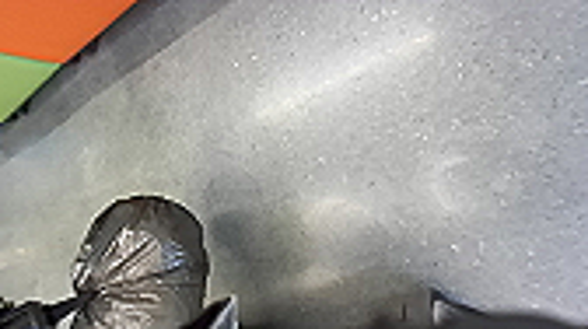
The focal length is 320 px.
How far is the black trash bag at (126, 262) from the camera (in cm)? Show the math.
True span ≈ 20.0 cm
Edge pixels: (78, 262), (204, 262)
Span in the image = 204 − 78 = 126 px
Distance from the camera = focal length × true span / span in the image = 320 × 20.0 / 126 = 50.8 cm
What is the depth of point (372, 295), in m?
0.710
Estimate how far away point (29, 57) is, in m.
1.086
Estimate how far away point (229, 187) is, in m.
0.918
